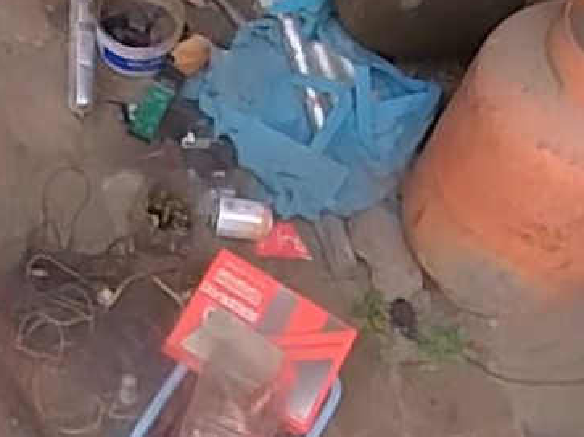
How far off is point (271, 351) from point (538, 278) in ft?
1.287

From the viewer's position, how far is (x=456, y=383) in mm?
1467

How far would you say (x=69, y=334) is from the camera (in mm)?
1285

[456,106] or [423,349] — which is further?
[423,349]

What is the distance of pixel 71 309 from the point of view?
1284 millimetres

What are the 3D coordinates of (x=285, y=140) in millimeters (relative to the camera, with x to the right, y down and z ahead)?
(-13, -127, 1467)

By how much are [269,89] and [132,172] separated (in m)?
0.270

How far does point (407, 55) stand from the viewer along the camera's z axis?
1544 mm

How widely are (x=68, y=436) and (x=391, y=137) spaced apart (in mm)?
691

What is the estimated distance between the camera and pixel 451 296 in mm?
1452

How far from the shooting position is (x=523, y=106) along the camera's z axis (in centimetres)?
111.4

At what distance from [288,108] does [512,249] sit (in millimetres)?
434

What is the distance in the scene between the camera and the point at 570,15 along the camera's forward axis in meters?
1.110

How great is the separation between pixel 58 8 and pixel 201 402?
0.747 m

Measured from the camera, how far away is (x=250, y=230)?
1432 mm

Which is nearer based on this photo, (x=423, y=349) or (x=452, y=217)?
(x=452, y=217)

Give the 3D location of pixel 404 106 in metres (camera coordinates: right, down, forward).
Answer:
(0.180, -0.186, 1.519)

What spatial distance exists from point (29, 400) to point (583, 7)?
886mm

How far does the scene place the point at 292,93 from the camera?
1512 millimetres

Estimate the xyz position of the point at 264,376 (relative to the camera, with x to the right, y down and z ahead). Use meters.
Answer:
(-0.039, 0.194, 1.166)
